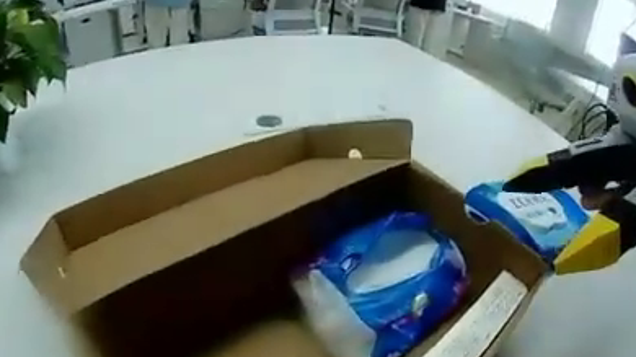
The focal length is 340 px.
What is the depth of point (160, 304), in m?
0.198
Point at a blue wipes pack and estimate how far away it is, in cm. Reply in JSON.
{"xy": [538, 209], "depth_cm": 33.5}
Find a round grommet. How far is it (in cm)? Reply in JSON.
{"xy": [269, 123], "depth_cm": 50.4}
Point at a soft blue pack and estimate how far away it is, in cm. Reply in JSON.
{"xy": [387, 290], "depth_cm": 22.5}
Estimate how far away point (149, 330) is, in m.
0.203
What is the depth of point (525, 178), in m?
0.233
